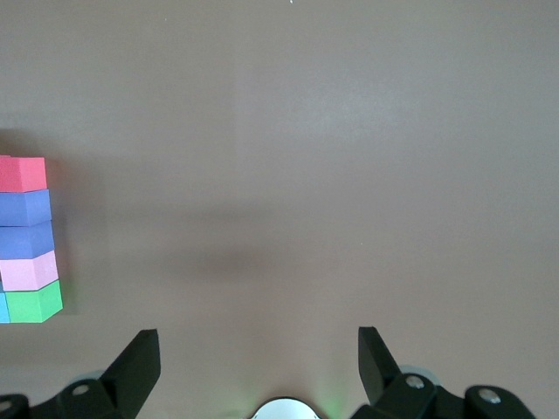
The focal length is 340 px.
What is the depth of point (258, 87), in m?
0.605
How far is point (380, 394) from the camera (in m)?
0.117
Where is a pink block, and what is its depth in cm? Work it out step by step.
Location: (22, 274)
Edge pixels: (26, 259), (32, 290)
Size in pixels = sqrt((32 - 26)**2 + (290 - 259)**2) = 32 px
Physical size ~ 5.8 cm
Distance from the camera = focal length * physical size / size in pixels = 340 * 5.8 / 32 = 61.6 cm
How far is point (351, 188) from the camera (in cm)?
63.5
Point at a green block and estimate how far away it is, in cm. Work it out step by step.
Location: (28, 305)
Edge pixels: (32, 291), (39, 322)
Size in pixels = sqrt((39 - 32)**2 + (322 - 291)**2) = 32 px
Physical size ~ 6.0 cm
Distance from the camera = focal length * physical size / size in pixels = 340 * 6.0 / 32 = 63.8 cm
